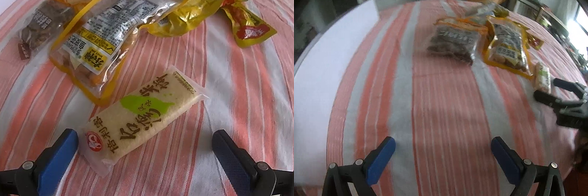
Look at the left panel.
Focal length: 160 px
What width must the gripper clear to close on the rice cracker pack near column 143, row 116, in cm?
Roughly 3.2 cm.
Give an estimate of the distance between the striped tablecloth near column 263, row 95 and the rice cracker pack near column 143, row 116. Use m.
Roughly 0.106 m.
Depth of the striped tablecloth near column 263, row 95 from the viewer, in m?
Roughly 0.113 m.
